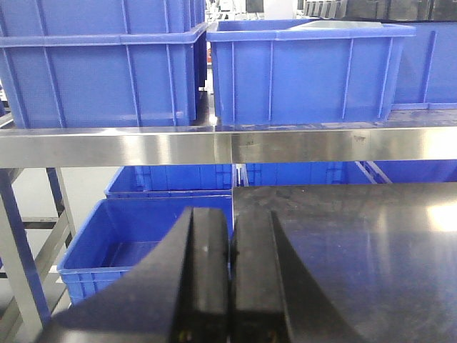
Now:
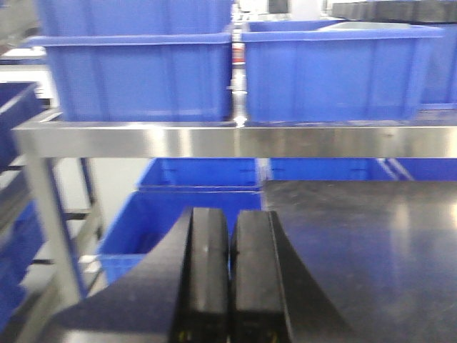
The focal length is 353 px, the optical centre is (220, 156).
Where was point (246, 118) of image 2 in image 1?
[216, 122]
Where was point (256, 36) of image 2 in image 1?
[223, 35]
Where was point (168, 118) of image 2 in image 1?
[133, 123]
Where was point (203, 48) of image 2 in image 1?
[169, 48]
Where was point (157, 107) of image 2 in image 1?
[121, 111]
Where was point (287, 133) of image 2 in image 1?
[258, 137]
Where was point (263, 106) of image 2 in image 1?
[233, 108]
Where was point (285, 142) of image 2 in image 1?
[257, 147]
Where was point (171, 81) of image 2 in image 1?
[135, 84]
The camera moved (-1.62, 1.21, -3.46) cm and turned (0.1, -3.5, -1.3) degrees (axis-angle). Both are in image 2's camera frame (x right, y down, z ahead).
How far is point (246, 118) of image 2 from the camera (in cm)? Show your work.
Same point in image 1: (216, 122)
Lens distortion: small
Without the rotation = (216, 122) rotated by (-0.1, 3.5, 1.3) degrees = (238, 123)
Parallax in x = 238 − 246 = -8 px, too small to triangulate
Depth by eye ≈ 69.9 cm
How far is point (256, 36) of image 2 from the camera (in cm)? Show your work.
Same point in image 1: (223, 35)
Lens distortion: small
Without the rotation = (223, 35) rotated by (-0.1, 3.5, 1.3) degrees = (247, 36)
Parallax in x = 247 − 256 = -9 px, too small to triangulate
Depth by eye ≈ 61.6 cm
